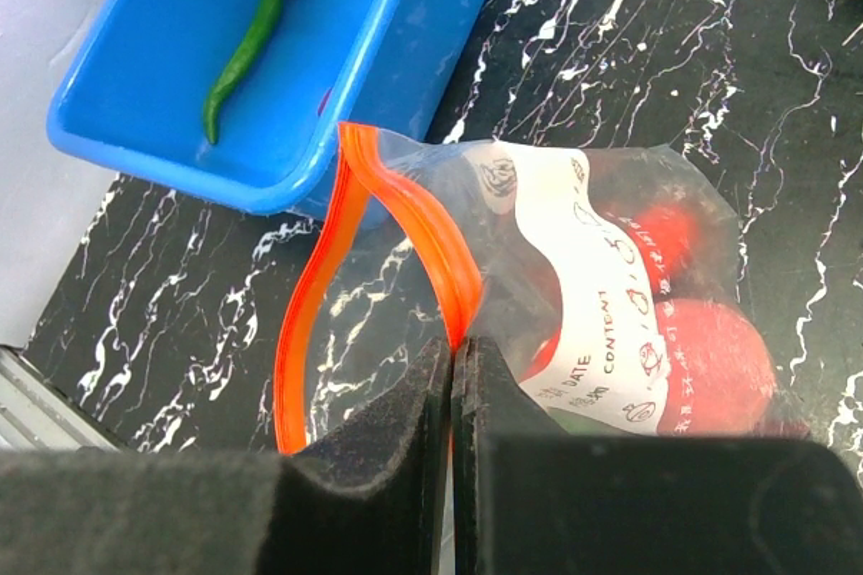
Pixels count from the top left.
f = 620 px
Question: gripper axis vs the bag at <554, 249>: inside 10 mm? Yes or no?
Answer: no

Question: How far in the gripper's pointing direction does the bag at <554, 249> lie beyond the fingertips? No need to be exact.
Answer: 4 cm

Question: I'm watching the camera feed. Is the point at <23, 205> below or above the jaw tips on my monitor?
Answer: above

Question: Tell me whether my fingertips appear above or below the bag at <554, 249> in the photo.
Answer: below

